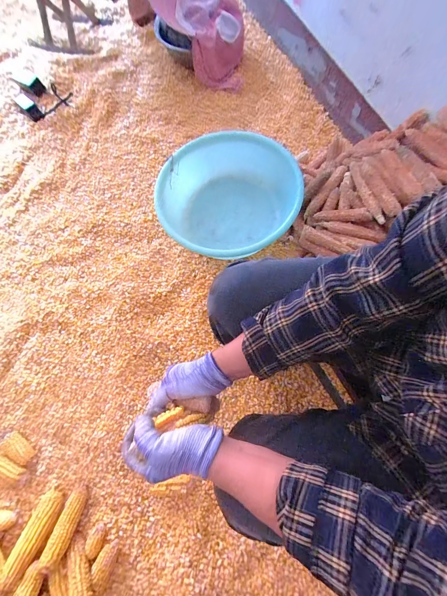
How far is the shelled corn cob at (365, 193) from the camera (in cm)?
63.9
